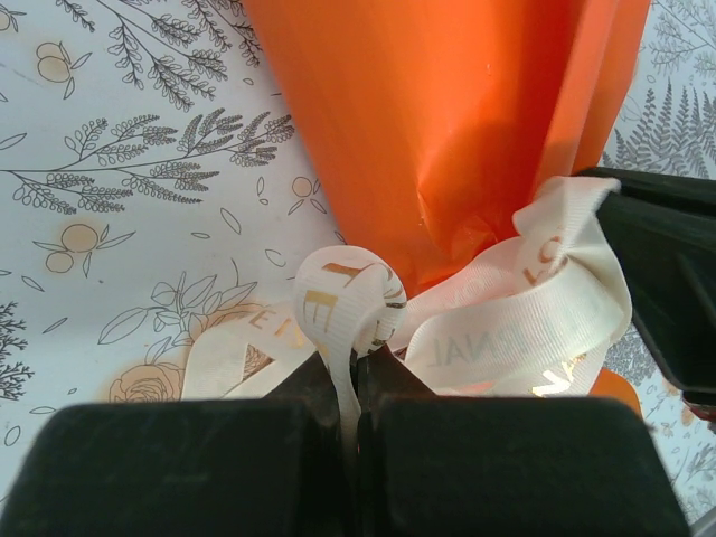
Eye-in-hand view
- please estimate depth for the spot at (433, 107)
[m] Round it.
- 0.15 m
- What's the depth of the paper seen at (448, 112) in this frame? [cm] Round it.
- 15 cm
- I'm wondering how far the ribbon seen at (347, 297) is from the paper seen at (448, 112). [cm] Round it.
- 9 cm
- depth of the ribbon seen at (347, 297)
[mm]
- 96 mm
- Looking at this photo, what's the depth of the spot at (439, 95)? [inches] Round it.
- 6 in
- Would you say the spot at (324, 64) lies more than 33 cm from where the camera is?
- no
